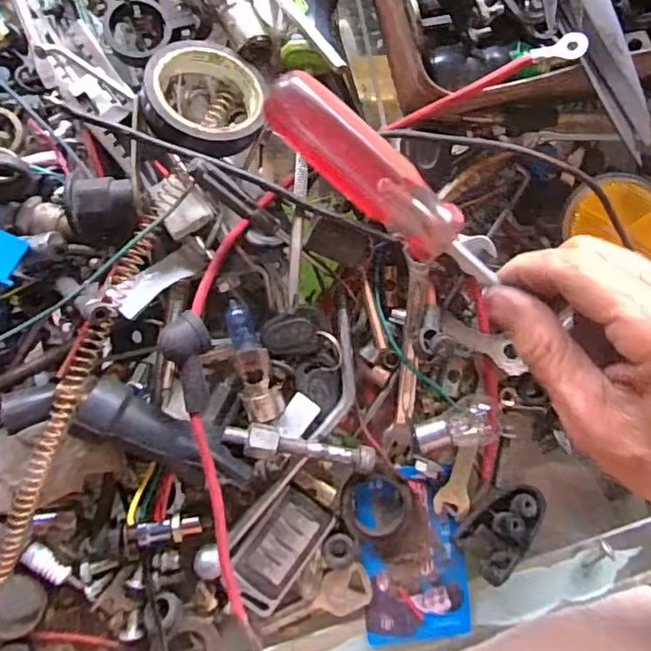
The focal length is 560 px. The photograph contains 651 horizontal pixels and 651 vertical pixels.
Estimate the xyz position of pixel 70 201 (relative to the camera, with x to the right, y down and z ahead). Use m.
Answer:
(-0.115, -0.058, 0.256)

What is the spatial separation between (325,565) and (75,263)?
19.6 centimetres

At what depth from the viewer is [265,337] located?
29.5 centimetres

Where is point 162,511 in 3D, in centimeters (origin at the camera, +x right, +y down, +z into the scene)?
(-7.7, 8.5, 30.5)

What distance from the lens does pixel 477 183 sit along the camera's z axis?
28.6cm

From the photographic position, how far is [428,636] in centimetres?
32.7

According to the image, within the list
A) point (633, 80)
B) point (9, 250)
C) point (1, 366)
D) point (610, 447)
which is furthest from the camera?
point (1, 366)

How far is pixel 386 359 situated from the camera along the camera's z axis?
0.992 feet

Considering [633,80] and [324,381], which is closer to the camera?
[633,80]

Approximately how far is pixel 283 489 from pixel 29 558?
12.3 centimetres

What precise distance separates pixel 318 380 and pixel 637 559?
0.662 feet

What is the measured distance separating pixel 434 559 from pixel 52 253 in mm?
247

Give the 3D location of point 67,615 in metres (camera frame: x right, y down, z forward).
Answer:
(-0.125, 0.136, 0.322)

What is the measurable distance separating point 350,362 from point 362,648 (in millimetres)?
148

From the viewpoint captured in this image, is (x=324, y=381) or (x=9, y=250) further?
(x=324, y=381)

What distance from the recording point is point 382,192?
0.717 feet

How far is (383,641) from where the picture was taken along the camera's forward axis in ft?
1.080

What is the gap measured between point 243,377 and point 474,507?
0.138 m

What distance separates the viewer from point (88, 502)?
318 mm

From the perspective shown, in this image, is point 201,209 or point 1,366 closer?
point 201,209

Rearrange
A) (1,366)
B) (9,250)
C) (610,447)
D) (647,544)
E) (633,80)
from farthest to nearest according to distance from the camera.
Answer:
(647,544) → (1,366) → (9,250) → (633,80) → (610,447)

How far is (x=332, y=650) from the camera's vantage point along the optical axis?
33.4cm

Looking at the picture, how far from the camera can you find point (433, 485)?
0.312 metres
